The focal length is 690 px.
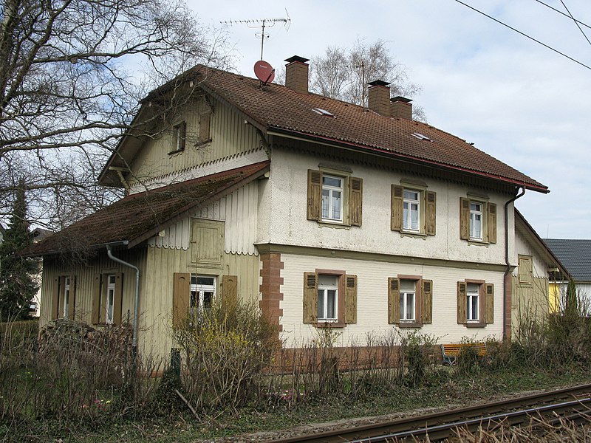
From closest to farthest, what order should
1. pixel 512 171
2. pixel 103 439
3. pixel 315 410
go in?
pixel 103 439, pixel 315 410, pixel 512 171

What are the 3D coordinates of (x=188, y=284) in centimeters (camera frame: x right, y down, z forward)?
(-257, 151, 1648)

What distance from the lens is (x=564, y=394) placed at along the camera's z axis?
44.7 feet

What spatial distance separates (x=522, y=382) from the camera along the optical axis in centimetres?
1583

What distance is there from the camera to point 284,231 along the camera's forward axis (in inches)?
693

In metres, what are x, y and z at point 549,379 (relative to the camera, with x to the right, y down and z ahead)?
(6.12, 3.80, 16.59)

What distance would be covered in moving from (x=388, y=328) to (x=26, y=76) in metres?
11.6

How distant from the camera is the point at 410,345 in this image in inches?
576

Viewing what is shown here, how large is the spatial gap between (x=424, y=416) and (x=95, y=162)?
9426 mm

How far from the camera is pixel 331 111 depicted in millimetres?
22375

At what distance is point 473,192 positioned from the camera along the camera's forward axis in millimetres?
22953

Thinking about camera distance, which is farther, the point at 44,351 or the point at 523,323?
the point at 523,323

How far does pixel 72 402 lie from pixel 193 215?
727 centimetres

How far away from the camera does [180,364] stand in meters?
11.8

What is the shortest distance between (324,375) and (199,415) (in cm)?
276

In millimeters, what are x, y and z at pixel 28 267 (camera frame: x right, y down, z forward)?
(-7351, 1271, 18953)

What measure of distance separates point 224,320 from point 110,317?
23.2ft

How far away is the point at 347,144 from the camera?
18.3m

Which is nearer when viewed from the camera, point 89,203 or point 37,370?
point 37,370

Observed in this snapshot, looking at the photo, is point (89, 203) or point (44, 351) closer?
point (44, 351)

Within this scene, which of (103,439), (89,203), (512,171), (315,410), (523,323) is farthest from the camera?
(512,171)

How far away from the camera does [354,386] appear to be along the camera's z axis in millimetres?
12953

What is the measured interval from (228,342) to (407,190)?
11.1m
